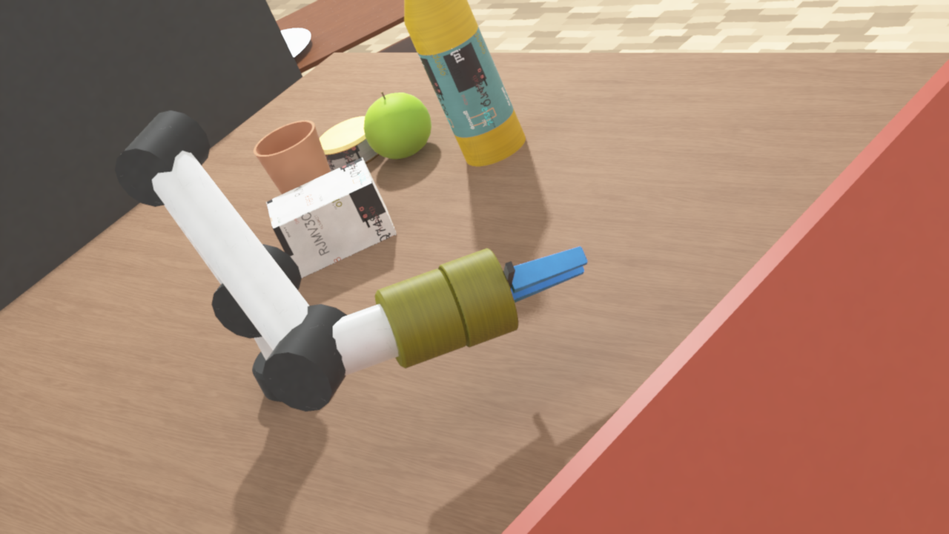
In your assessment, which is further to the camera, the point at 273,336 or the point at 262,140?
the point at 262,140

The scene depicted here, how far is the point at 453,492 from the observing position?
155.8cm

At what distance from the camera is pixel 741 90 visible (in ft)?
6.565

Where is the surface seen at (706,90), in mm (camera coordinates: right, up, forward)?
(263, 199, 2036)

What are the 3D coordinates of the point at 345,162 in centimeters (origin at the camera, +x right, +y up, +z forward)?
(-15.9, 13.0, 222.6)

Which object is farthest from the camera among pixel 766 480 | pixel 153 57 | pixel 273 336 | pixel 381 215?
pixel 153 57

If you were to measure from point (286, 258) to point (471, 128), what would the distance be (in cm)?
37.1

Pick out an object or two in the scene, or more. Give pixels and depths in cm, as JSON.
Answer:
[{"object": "box", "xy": [331, 218], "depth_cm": 201.0}]

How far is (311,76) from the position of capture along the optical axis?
258.3cm

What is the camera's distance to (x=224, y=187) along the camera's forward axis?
2354 millimetres

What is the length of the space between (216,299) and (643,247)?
42.4 centimetres

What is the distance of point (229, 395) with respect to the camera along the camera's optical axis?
1.865 meters

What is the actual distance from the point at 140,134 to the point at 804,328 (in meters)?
0.663

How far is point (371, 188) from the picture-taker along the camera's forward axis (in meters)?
2.005

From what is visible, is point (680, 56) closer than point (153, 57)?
Yes

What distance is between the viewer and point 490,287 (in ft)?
5.142

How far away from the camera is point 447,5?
2010 mm

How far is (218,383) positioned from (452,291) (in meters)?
0.426
